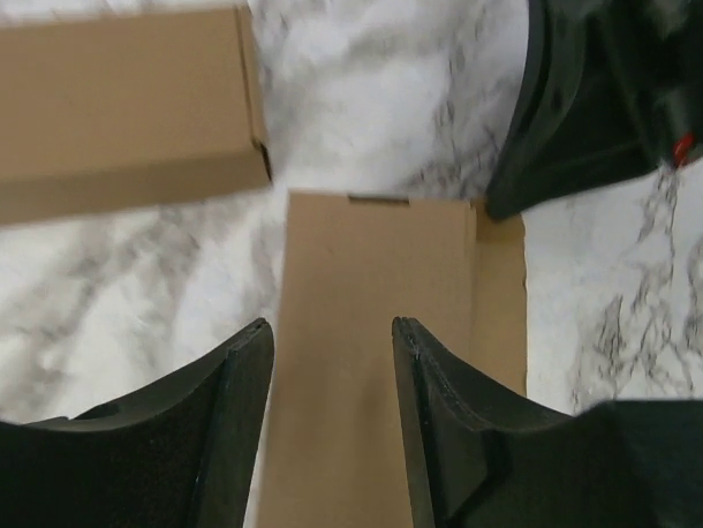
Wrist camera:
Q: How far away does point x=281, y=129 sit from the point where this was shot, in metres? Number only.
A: 0.292
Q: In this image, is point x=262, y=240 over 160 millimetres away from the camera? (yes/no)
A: Yes
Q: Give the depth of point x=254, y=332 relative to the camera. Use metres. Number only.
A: 0.126
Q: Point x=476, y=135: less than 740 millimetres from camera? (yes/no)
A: Yes
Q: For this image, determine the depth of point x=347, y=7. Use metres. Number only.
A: 0.318
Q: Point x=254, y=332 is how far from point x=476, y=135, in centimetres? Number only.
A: 23.1
